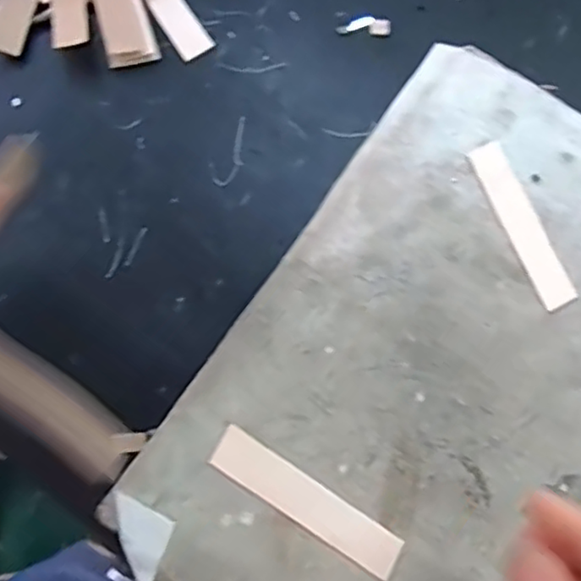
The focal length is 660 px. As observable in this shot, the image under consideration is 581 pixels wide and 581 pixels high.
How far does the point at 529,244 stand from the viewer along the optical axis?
12.40 inches

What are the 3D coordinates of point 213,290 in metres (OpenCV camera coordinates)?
(-0.038, 0.000, 0.341)

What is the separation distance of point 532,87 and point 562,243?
8.9 centimetres

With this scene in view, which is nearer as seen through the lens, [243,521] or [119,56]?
[243,521]

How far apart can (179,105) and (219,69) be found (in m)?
0.032

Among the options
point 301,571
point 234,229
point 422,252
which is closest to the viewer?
point 301,571

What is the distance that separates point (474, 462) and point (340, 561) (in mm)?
71

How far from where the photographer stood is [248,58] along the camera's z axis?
0.381 meters

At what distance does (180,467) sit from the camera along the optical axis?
0.962ft

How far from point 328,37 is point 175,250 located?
15.8 centimetres

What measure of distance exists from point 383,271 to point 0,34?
252 mm

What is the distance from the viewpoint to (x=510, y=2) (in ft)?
1.280

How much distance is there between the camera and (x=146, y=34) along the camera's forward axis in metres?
0.379

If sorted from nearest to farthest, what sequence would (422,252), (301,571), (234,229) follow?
1. (301,571)
2. (422,252)
3. (234,229)

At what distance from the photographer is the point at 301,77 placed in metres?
0.381

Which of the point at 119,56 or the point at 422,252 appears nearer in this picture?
the point at 422,252

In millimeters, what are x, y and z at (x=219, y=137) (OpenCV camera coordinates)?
(-39, -84, 365)

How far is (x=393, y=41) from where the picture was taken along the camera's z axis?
0.383m

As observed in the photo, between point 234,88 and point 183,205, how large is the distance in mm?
77

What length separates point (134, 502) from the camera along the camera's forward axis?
0.951 feet

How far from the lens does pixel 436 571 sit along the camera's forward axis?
0.277 metres

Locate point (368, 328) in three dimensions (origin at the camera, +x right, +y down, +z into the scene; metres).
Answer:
(0.037, 0.018, 0.307)

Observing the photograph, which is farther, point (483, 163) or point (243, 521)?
point (483, 163)
